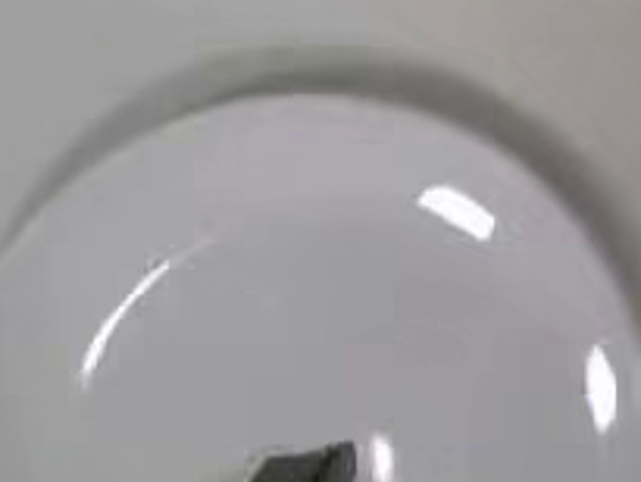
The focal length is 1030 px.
Operator: Can you tell how far the surface at x=633, y=104 is from the camera?
A) 69.8 centimeters
B) 47.6 centimeters
C) 102.5 centimeters
Robot: B
Operator: How much distance separates the camera from the plate located at x=292, y=364?
A) 92.7 centimeters
B) 47.5 centimeters
Robot: B
Operator: Let me know the depth of the surface at x=573, y=7.
A) 26.5 centimeters
B) 47.2 centimeters
Robot: B
Operator: please estimate depth for the surface at x=186, y=333
A) 96.9 centimeters
B) 22.9 centimeters
C) 47.1 centimeters
Robot: C
Operator: Can you estimate how far the surface at x=207, y=161 is from the plate located at x=292, y=364?
A) 9.9 centimeters
B) 1.2 centimeters
C) 4.9 centimeters
D) 2.4 centimeters
Robot: A
